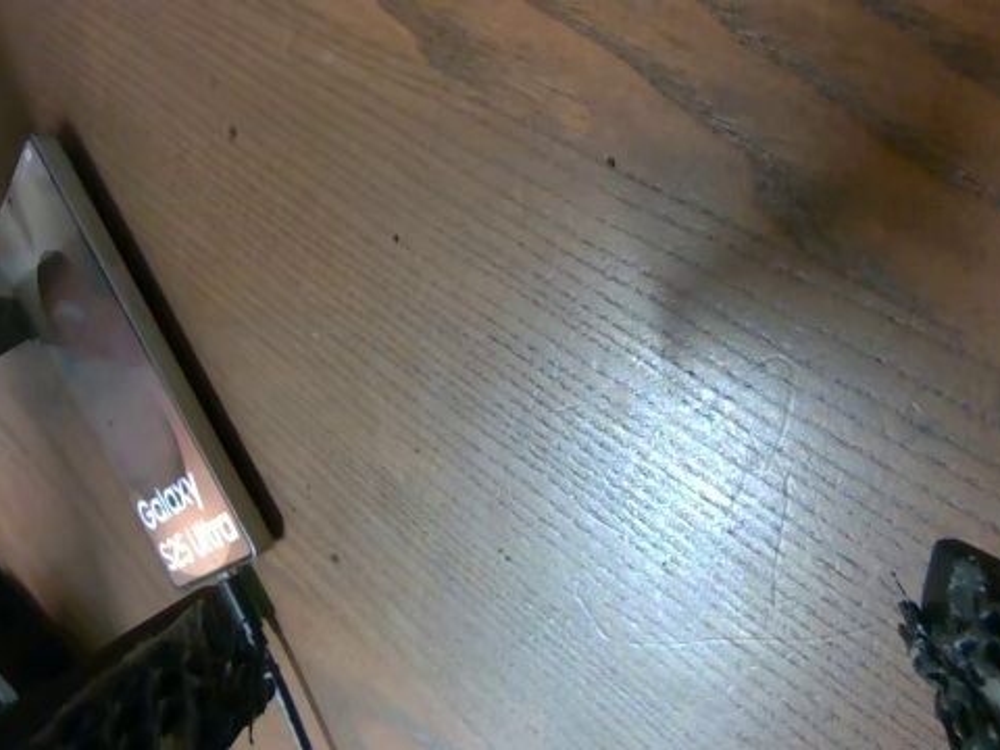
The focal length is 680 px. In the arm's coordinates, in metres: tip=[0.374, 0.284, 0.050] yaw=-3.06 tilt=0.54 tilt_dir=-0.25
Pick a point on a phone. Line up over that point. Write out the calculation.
Phone: at (115, 417)
Going straight down, the gripper lands at: (694, 473)
Offset right in the picture ≈ -0.233 m
Offset up in the picture ≈ -0.027 m (measured in the arm's xy plane; from this camera angle, the point appears above the landing spot)
Picture right, in the arm's axes = (cos(yaw), sin(yaw)) = (cos(-3.06), sin(-3.06)) = (-0.997, -0.082)
Picture up, in the arm's axes = (-sin(yaw), cos(yaw)) = (0.082, -0.997)
Move = offset right * picture right + offset up * picture up = -0.233 * (-0.997, -0.082) + (-0.027) * (0.082, -0.997) = (0.230, 0.046) m
New position = tip + move = (0.374, 0.284) + (0.230, 0.046) = (0.604, 0.330) m
Distance to move = sqrt(0.230^2 + 0.046^2) = 0.235 m
Lined up before the move (within 0.02 m)? 0.235 >= 0.02, so no
